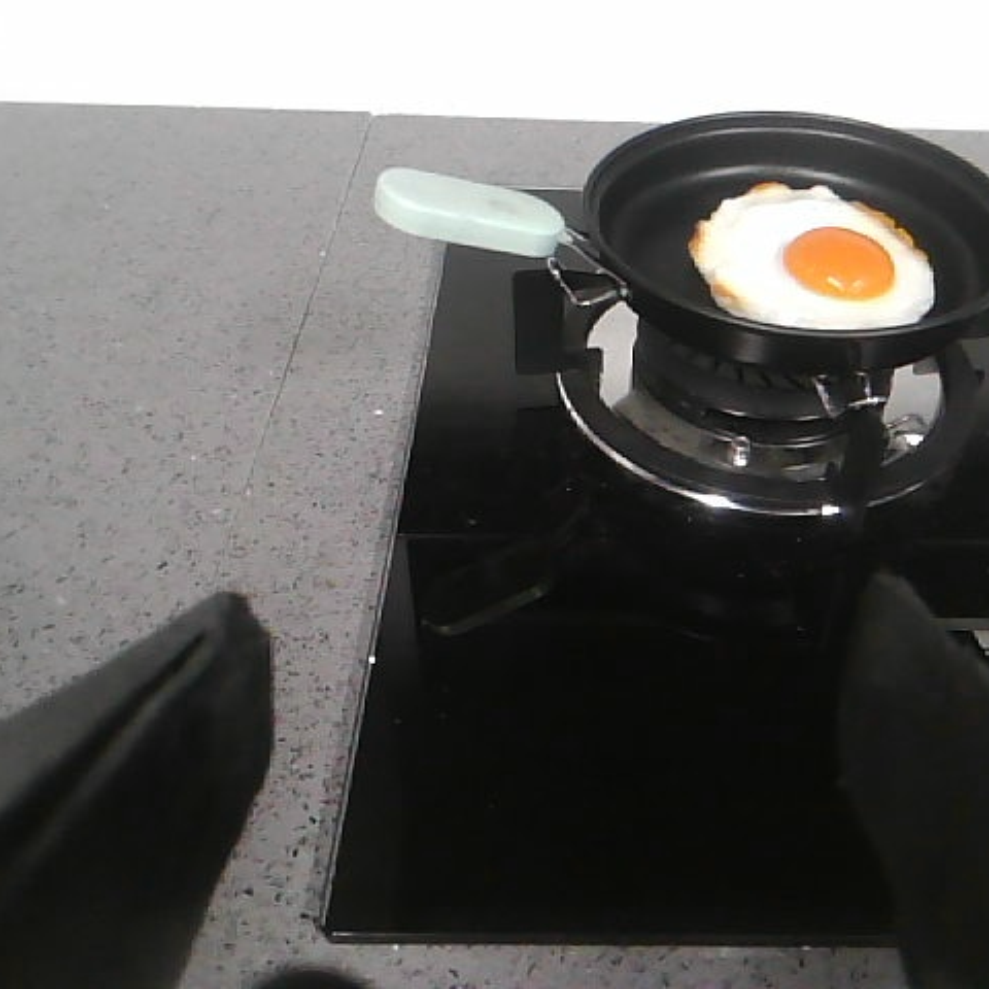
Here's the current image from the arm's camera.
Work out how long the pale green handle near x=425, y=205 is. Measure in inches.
About 2.5 in
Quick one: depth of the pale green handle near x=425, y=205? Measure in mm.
About 325 mm
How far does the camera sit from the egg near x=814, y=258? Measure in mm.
About 379 mm
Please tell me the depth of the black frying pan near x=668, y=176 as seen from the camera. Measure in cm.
About 43.7 cm
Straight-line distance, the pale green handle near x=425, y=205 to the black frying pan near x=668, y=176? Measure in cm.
About 14.8 cm
